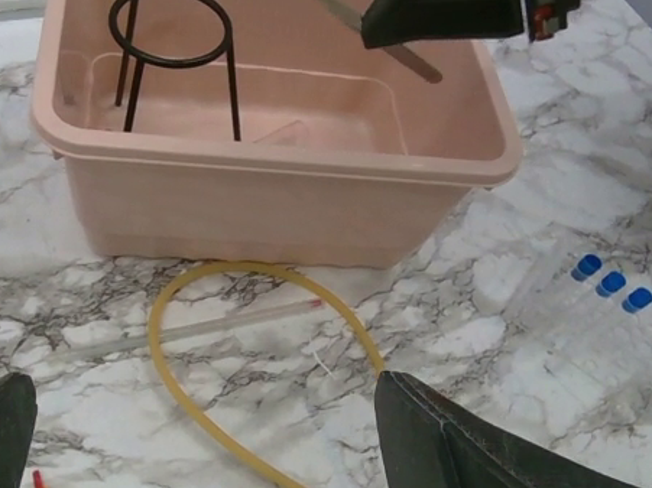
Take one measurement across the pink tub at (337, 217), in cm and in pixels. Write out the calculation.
True span ≈ 28.7 cm
Edge pixels: (34, 98), (511, 116)
Span in pixels = sqrt((511 - 34)^2 + (116 - 98)^2) = 477 px
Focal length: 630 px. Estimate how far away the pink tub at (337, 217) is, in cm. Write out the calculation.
Distance = focal length * true span / span in pixels = 630 * 28.7 / 477 = 37.9 cm
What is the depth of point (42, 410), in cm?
40.2
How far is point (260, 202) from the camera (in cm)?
39.6
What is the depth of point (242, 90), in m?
0.542
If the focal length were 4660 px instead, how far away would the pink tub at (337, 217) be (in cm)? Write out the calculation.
Distance = focal length * true span / span in pixels = 4660 * 28.7 / 477 = 280.4 cm
